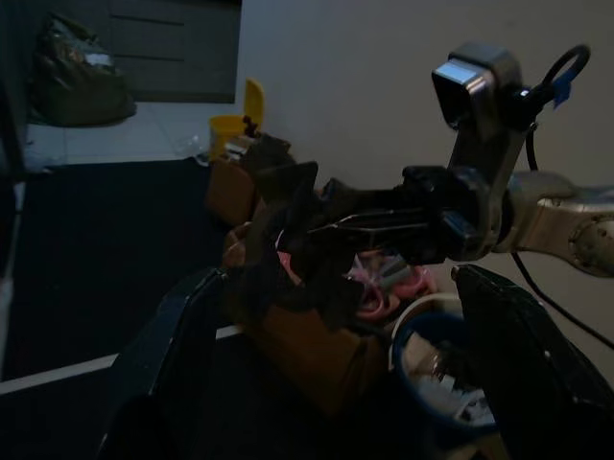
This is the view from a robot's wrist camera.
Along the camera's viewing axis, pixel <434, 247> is 25.0 cm out.
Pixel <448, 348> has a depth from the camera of 99.4 cm.
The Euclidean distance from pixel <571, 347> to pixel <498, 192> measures 19.1 cm.
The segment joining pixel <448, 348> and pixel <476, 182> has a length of 86.0 cm.
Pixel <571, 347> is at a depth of 7.3 cm.
